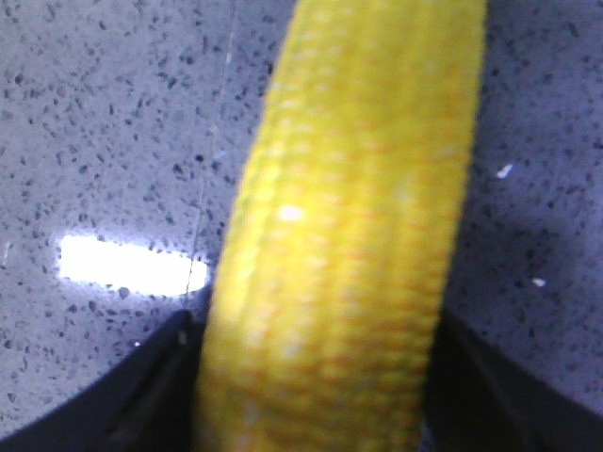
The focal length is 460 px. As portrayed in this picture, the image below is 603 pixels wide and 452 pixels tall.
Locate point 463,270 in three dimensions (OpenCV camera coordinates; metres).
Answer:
(0.045, 0.015, 0.128)

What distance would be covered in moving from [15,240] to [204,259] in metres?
0.054

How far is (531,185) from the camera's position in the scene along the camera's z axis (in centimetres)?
12.5

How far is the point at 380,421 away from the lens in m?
0.088

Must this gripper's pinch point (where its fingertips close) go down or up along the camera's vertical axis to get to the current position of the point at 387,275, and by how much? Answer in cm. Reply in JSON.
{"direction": "up", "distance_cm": 2.1}

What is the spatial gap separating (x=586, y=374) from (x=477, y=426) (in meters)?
0.069

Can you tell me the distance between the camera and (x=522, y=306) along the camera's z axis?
5.04 inches

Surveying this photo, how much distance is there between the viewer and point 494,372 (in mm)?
81

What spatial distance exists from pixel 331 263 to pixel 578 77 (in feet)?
0.294

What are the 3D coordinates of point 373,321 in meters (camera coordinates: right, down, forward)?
(0.014, 0.020, 0.085)

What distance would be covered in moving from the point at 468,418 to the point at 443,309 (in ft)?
0.091

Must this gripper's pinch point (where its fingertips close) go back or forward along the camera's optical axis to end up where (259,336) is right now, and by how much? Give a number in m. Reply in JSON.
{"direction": "back", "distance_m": 0.028}

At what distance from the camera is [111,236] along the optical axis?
0.131 metres

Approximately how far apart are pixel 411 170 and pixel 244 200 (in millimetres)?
35

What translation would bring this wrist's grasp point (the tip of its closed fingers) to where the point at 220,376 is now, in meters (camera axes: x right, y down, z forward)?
(-0.019, 0.000, -0.024)

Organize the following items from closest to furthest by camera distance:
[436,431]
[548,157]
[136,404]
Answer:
1. [136,404]
2. [436,431]
3. [548,157]

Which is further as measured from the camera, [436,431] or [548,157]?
[548,157]

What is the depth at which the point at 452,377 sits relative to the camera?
0.091 metres

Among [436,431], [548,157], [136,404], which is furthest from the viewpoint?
[548,157]

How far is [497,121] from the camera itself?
125 millimetres

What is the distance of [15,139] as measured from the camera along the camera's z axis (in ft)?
0.427

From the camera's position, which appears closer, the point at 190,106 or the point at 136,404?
the point at 136,404

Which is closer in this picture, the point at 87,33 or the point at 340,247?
the point at 340,247

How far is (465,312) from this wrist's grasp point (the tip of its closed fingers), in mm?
45

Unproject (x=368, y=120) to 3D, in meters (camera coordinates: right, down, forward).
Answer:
(0.013, -0.018, 0.086)

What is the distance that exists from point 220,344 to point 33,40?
99 mm

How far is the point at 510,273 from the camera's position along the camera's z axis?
12.7cm
